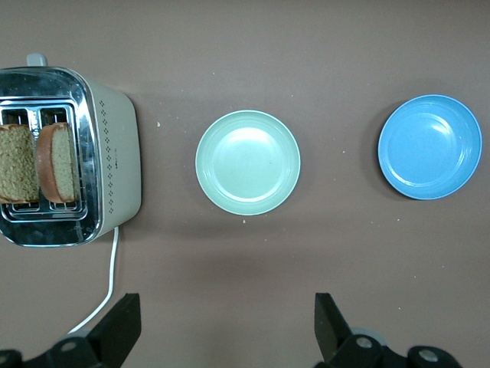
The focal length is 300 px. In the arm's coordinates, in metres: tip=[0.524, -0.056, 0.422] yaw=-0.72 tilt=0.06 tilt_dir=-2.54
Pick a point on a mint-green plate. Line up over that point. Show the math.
Mint-green plate: at (247, 155)
Going straight down, the gripper lands at: (245, 187)
Error right in the image: about 0.004 m
Error up in the image: about 0.062 m
Image right, in the arm's axes = (cos(yaw), sin(yaw)) = (cos(-0.72), sin(-0.72)) = (0.752, -0.659)
Image up, in the arm's axes = (-sin(yaw), cos(yaw)) = (0.659, 0.752)
Move = error right * image right + error up * image up = 0.004 * (0.752, -0.659) + 0.062 * (0.659, 0.752) = (0.044, 0.044) m
Target = tip + move = (0.524, -0.056) + (0.044, 0.044) = (0.568, -0.012) m
Length of the move = sqrt(0.044^2 + 0.044^2) = 0.062 m
Already lined up (within 0.02 m)? 0.062 >= 0.02, so no
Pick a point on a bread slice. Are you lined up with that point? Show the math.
Bread slice: at (19, 187)
Going straight down, the gripper lands at: (245, 187)
Error right in the image: about -0.304 m
Error up in the image: about 0.031 m
Image right, in the arm's axes = (cos(yaw), sin(yaw)) = (cos(-0.72), sin(-0.72)) = (0.752, -0.659)
Image up, in the arm's axes = (-sin(yaw), cos(yaw)) = (0.659, 0.752)
Move = error right * image right + error up * image up = -0.304 * (0.752, -0.659) + 0.031 * (0.659, 0.752) = (-0.208, 0.224) m
Target = tip + move = (0.524, -0.056) + (-0.208, 0.224) = (0.316, 0.168) m
Length of the move = sqrt((-0.208)^2 + 0.224^2) = 0.306 m
Lined up (within 0.02 m)? 0.306 >= 0.02, so no
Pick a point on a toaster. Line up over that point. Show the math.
Toaster: at (41, 95)
Going straight down, the gripper lands at: (245, 187)
Error right in the image: about -0.264 m
Error up in the image: about 0.153 m
Image right, in the arm's axes = (cos(yaw), sin(yaw)) = (cos(-0.72), sin(-0.72)) = (0.752, -0.659)
Image up, in the arm's axes = (-sin(yaw), cos(yaw)) = (0.659, 0.752)
Move = error right * image right + error up * image up = -0.264 * (0.752, -0.659) + 0.153 * (0.659, 0.752) = (-0.098, 0.289) m
Target = tip + move = (0.524, -0.056) + (-0.098, 0.289) = (0.426, 0.233) m
Length of the move = sqrt((-0.098)^2 + 0.289^2) = 0.305 m
Already lined up (within 0.02 m)? 0.305 >= 0.02, so no
